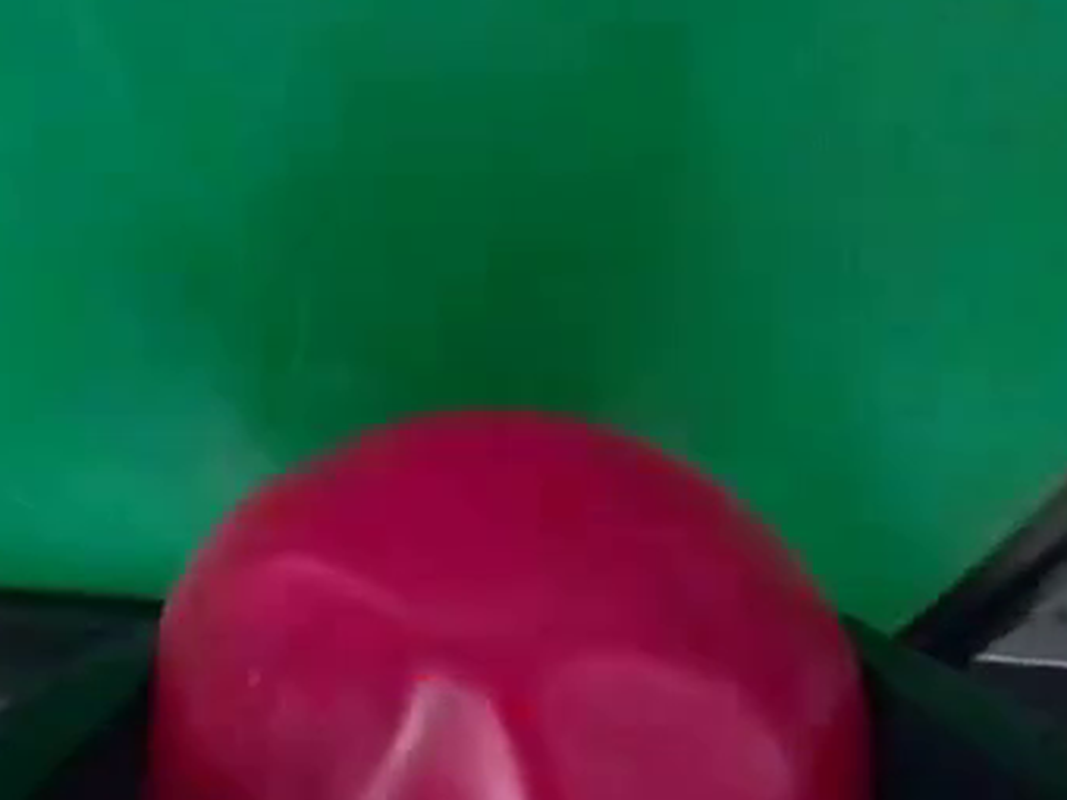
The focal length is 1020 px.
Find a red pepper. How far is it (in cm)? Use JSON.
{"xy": [506, 770], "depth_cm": 7.3}
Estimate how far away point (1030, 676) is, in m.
0.190
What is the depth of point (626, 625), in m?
0.076
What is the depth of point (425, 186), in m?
0.104
